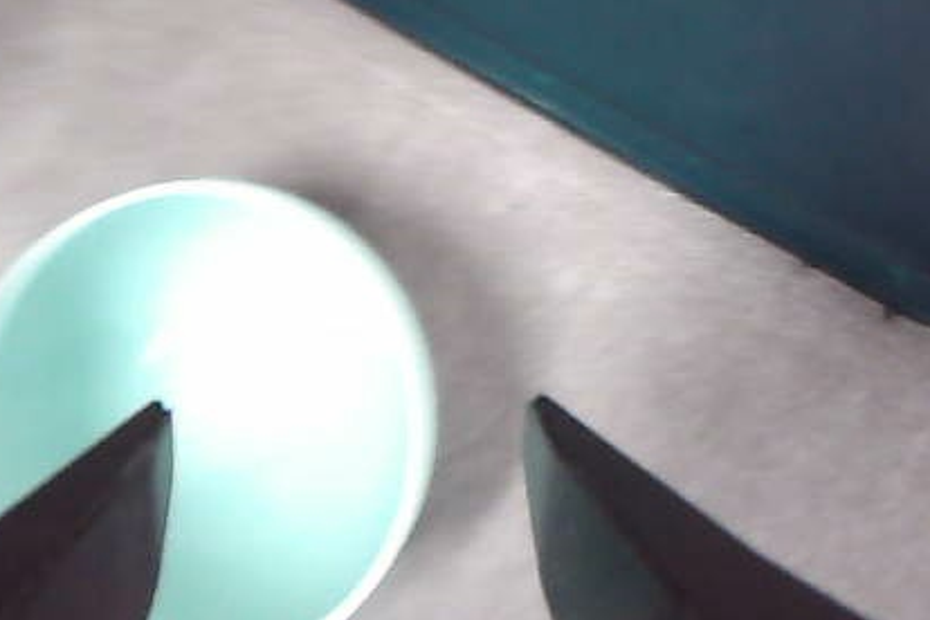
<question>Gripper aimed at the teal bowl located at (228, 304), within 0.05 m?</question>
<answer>No</answer>
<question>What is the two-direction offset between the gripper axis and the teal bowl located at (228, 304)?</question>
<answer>0.036 m left, 0.072 m down.</answer>
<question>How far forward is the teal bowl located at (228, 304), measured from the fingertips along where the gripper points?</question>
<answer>0.171 m forward.</answer>
